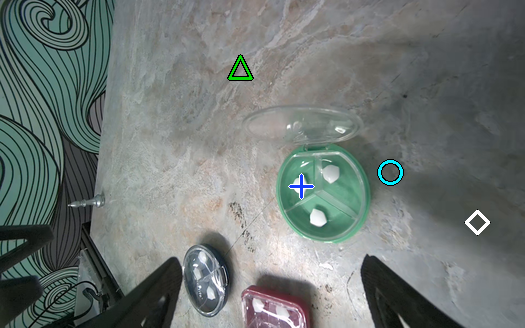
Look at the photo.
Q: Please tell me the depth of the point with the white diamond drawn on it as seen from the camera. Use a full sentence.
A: Relative to the camera, the point with the white diamond drawn on it sits at a depth of 0.110 meters.
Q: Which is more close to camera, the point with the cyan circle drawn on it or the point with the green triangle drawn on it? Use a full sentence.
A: Checking the point with the cyan circle drawn on it against the point with the green triangle drawn on it, the one with less depth is the point with the cyan circle drawn on it.
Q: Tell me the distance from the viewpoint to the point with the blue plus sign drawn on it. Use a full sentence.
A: The range from the camera to the point with the blue plus sign drawn on it is 0.161 meters.
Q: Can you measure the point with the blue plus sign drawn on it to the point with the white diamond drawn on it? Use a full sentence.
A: The point with the blue plus sign drawn on it and the point with the white diamond drawn on it are 0.109 meters apart.
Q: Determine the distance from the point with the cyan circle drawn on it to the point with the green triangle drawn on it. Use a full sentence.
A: A straight line from the point with the cyan circle drawn on it to the point with the green triangle drawn on it would be 0.179 meters long.
